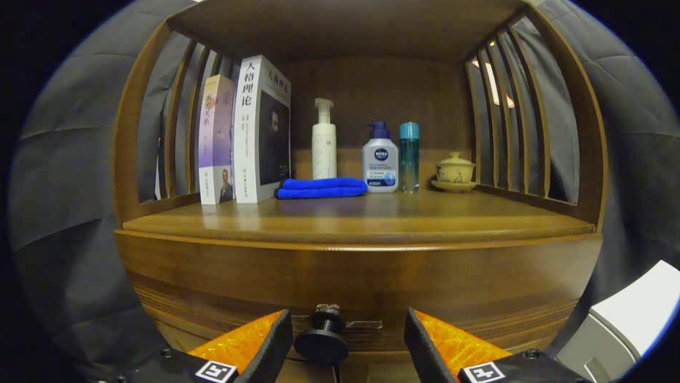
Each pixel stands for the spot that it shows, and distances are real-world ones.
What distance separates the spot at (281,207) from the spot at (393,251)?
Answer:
16.6 centimeters
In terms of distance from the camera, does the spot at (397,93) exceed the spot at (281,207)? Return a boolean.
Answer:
True
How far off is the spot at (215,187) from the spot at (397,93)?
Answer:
42.6 centimeters
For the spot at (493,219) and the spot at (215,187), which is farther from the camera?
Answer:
The spot at (215,187)
